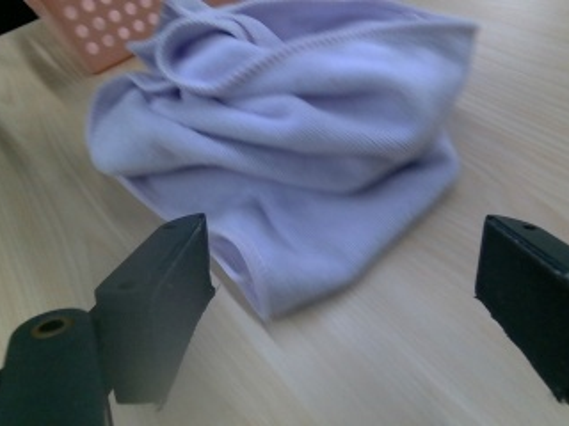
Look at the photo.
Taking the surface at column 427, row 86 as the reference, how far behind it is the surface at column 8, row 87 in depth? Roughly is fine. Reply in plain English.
About 197 mm further away.

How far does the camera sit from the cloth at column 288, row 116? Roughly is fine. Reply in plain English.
Depth: 181 mm.

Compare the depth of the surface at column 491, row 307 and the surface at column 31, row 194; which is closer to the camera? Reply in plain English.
The surface at column 491, row 307 sits closer.

